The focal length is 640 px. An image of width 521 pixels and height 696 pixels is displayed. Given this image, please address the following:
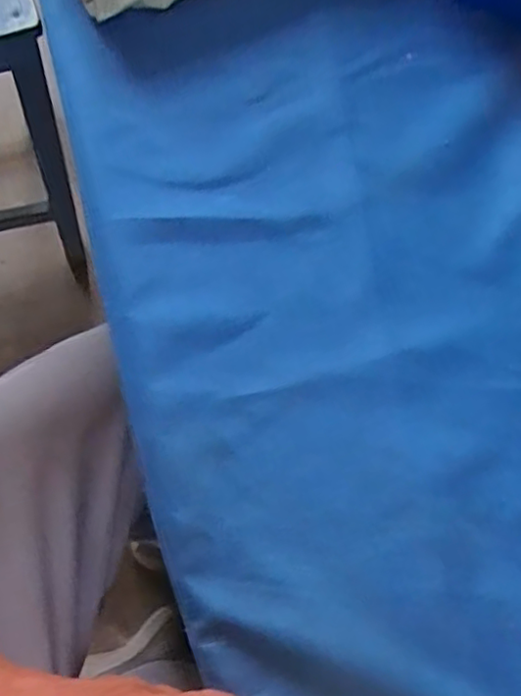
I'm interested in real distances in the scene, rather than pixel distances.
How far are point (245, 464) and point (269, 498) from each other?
2.2 cm

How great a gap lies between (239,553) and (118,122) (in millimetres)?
277

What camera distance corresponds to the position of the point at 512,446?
1.117ft

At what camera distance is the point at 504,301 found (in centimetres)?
37.6

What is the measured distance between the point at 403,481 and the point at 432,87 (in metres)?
0.253

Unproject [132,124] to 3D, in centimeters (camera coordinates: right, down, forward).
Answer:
(-8.1, -13.4, 41.2)

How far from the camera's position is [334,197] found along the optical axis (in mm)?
392

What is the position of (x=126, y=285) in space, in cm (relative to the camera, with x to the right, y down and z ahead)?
(-7.7, -3.2, 36.2)

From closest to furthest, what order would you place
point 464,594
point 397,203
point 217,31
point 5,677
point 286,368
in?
point 5,677
point 464,594
point 286,368
point 397,203
point 217,31

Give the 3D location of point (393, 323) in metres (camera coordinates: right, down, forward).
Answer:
(0.070, -0.009, 0.361)

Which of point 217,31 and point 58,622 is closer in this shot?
point 58,622

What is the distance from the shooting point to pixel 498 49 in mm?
447

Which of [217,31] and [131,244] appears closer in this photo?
[131,244]

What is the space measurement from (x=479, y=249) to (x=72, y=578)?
329 millimetres

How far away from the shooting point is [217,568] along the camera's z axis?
29.9cm

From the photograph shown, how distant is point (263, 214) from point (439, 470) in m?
0.174

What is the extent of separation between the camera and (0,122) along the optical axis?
1187 millimetres

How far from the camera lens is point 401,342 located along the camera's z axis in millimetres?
357

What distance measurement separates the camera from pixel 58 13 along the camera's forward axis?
18.81 inches

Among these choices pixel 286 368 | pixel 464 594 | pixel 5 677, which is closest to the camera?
pixel 5 677

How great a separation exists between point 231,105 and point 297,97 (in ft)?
0.132

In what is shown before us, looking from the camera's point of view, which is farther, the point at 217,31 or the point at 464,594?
the point at 217,31

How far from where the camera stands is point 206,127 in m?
0.408
